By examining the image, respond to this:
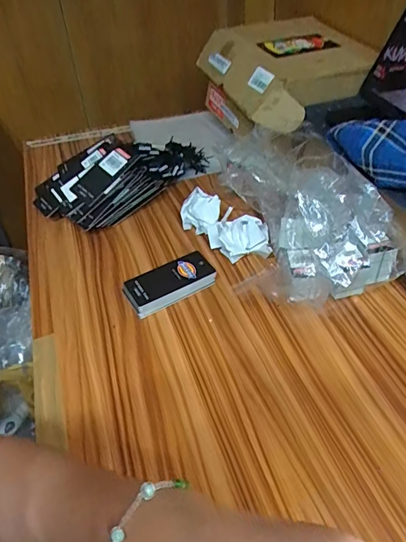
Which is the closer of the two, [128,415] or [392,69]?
[128,415]

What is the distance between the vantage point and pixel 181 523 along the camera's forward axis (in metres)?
0.196

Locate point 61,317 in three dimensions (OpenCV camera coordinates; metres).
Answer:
(-0.174, 0.058, 0.521)

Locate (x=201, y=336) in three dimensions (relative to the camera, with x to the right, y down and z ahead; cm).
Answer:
(-0.2, 7.5, 48.5)

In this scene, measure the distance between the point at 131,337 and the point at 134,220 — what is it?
23.0 cm

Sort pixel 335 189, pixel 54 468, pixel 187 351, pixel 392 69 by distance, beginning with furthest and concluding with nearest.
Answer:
1. pixel 392 69
2. pixel 187 351
3. pixel 335 189
4. pixel 54 468

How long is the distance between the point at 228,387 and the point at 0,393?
25.9 centimetres

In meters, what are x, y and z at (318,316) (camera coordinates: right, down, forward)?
(0.135, 0.054, 0.497)

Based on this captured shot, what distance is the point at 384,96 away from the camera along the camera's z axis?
627mm

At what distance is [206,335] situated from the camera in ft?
1.600

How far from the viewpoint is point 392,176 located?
0.472 metres

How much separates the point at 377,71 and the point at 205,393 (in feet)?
1.759

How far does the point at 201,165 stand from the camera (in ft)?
2.468

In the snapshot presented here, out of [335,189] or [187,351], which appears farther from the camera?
[187,351]

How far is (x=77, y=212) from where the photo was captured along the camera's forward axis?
0.626 metres

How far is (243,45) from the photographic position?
0.731 meters

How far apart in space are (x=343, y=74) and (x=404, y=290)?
349 millimetres

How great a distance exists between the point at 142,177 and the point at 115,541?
53.4 centimetres

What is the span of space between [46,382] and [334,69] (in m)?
0.590

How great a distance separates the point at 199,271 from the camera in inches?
21.26

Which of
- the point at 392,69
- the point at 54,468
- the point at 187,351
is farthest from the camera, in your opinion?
the point at 392,69

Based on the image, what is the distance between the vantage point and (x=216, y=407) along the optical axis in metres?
0.423

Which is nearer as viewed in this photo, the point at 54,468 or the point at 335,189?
the point at 54,468
